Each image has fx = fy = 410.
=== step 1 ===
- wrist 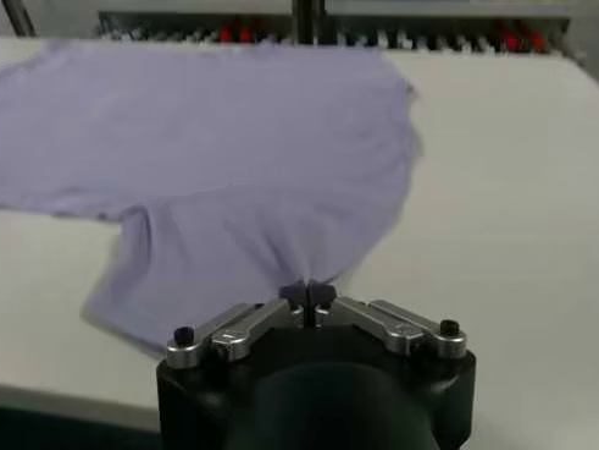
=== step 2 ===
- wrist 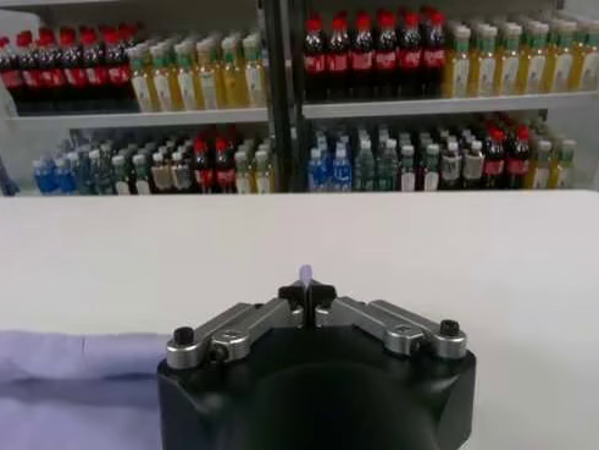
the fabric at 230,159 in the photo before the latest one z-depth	38 cm
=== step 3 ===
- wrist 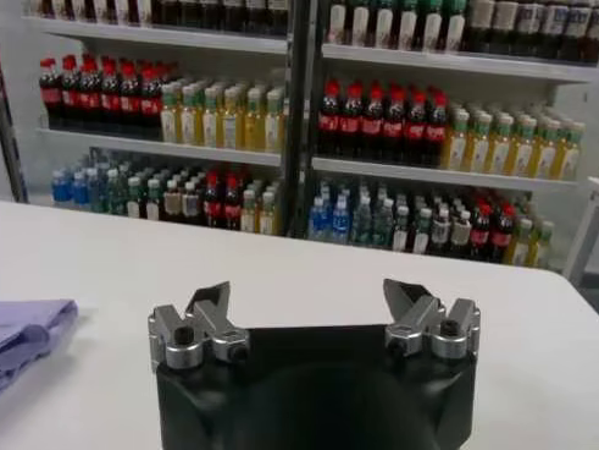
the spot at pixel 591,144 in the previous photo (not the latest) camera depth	129 cm
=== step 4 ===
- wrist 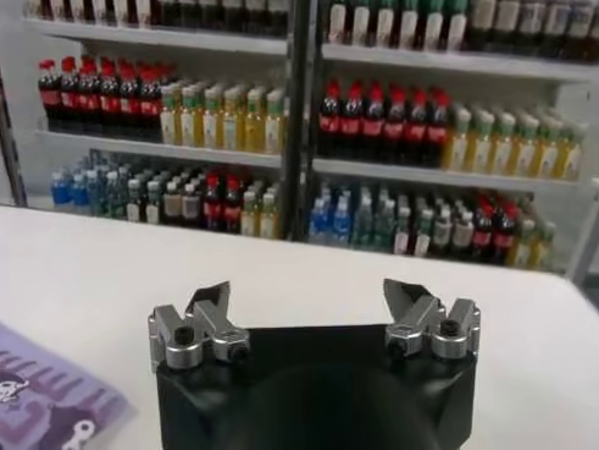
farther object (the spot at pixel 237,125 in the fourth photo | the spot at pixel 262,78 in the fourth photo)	The spot at pixel 262,78 in the fourth photo
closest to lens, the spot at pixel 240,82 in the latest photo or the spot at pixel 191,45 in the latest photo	The spot at pixel 191,45 in the latest photo
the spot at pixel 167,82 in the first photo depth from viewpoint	54 cm
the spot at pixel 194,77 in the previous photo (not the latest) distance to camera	159 cm
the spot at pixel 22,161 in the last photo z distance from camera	146 cm
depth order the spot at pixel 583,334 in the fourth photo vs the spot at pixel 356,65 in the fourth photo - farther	The spot at pixel 356,65 in the fourth photo
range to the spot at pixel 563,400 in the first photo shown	19 cm
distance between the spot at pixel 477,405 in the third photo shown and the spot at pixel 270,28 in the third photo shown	127 cm
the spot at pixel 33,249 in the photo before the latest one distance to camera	55 cm
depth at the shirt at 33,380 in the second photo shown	29 cm
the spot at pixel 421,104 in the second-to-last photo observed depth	131 cm
